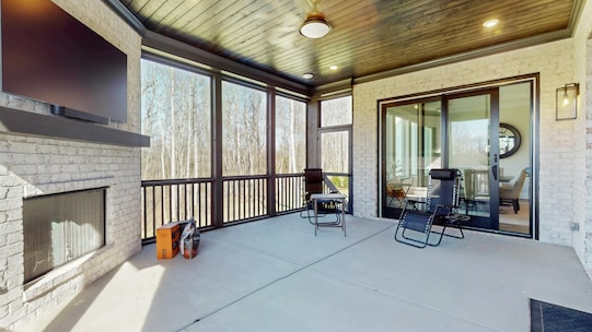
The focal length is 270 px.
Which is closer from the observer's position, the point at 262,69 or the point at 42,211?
the point at 42,211

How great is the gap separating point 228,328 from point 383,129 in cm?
459

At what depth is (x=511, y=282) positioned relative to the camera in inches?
104

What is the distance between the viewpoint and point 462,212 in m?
4.65

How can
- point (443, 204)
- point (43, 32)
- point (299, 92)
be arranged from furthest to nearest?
point (299, 92) → point (443, 204) → point (43, 32)

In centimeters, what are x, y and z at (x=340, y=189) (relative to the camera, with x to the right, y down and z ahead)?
(101, 53, 613)

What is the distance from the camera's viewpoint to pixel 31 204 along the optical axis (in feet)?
6.75

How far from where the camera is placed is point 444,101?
473cm

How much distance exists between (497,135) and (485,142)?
0.62 ft

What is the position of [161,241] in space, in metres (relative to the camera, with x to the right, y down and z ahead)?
(-1.63, 0.92, 3.27)

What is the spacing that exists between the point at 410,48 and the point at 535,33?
1589mm

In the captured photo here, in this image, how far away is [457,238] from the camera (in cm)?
412

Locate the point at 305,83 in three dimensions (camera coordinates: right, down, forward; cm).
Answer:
(22, -189, 618)

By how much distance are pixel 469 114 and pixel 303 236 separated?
3427 mm

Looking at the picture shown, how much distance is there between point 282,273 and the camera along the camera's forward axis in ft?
9.33

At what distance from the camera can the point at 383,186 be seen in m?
5.45

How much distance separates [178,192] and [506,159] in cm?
701

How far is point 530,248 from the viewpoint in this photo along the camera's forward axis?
3637 mm

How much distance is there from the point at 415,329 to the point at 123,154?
3.41 m

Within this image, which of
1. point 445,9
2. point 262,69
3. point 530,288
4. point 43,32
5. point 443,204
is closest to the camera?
point 43,32

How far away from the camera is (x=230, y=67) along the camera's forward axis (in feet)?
15.5

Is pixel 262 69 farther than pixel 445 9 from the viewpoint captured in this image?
Yes

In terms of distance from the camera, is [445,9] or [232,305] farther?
[445,9]
